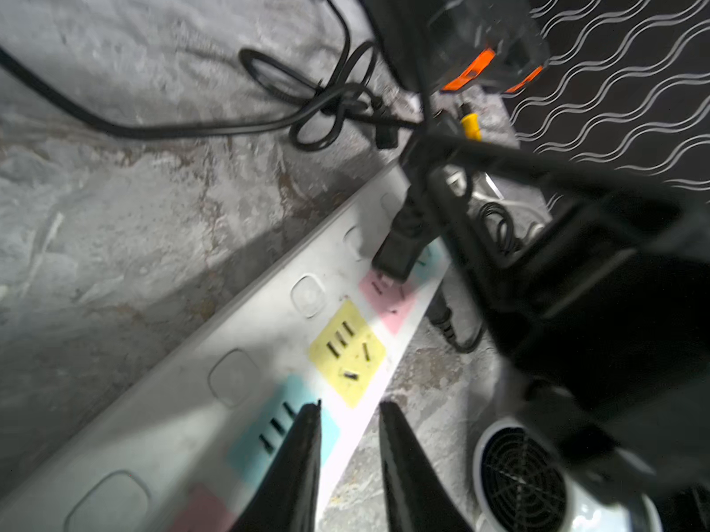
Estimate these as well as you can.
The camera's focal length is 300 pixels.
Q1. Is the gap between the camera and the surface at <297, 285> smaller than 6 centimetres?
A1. nope

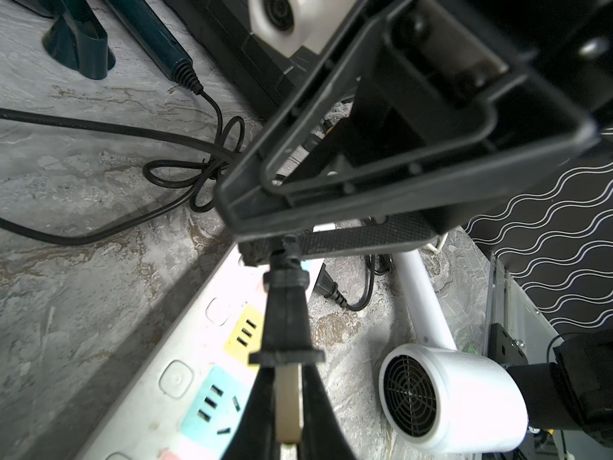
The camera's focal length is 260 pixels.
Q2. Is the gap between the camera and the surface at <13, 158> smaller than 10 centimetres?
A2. nope

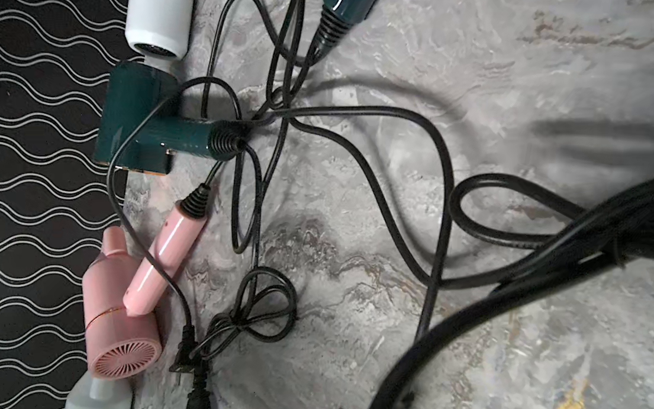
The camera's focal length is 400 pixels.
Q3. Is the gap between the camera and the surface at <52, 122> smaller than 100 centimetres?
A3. yep

